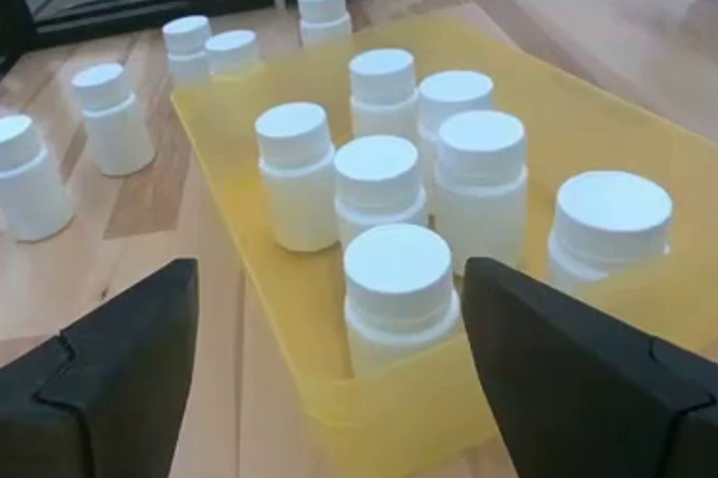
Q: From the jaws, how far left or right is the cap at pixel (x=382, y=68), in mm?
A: right 47 millimeters
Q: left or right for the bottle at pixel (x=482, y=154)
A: right
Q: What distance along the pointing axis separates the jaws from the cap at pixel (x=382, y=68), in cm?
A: approximately 23.8 centimeters
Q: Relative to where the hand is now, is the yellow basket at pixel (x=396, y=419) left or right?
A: right
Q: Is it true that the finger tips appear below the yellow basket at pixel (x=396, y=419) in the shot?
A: no
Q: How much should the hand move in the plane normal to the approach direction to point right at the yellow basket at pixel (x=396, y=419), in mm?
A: right 28 millimeters, then down 86 millimeters
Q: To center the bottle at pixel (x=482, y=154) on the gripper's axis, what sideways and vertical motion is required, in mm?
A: right 75 millimeters, then down 26 millimeters
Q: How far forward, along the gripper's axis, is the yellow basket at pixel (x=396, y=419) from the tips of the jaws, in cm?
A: approximately 6.1 centimeters
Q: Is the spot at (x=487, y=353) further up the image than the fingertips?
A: no
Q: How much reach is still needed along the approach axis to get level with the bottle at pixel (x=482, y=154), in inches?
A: approximately 5.8 inches
